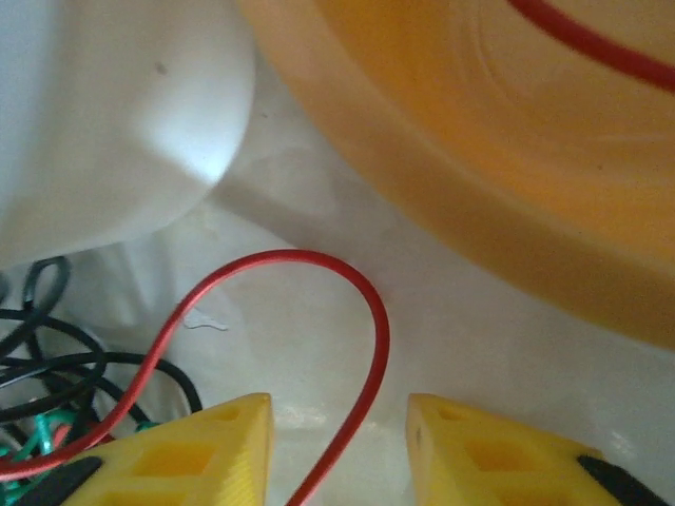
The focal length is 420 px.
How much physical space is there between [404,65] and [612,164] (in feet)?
0.15

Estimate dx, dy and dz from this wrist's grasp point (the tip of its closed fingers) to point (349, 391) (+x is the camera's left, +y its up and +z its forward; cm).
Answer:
(-0.2, 0.1, 1.4)

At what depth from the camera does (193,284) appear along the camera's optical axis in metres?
0.12

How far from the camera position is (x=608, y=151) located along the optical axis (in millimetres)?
82

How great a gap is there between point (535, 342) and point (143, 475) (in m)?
0.08

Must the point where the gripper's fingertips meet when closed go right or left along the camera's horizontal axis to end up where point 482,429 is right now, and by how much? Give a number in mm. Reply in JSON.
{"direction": "right", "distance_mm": 25}

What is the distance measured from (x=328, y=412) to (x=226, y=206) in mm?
61

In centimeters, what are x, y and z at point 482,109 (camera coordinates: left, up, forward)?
(-3.1, 3.2, 8.9)

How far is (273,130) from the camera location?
10.4cm

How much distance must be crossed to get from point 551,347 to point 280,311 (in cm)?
6.6

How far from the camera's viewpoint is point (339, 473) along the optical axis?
111mm

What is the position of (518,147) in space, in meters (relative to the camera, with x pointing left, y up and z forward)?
(-0.038, 0.023, 0.088)

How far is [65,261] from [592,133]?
0.15 metres

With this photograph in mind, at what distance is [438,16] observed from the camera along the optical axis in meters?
0.09

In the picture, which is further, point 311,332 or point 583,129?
point 311,332

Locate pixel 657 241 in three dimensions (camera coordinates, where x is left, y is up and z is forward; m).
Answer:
(-0.064, 0.003, 0.082)

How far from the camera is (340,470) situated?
0.363 ft

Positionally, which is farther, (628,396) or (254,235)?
(254,235)

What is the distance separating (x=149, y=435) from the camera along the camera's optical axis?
2.79 inches

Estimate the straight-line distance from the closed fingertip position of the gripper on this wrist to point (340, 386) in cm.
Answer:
1.4

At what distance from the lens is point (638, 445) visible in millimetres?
88

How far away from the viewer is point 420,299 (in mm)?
99

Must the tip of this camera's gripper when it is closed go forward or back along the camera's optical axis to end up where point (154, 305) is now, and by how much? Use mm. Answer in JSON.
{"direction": "forward", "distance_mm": 29}
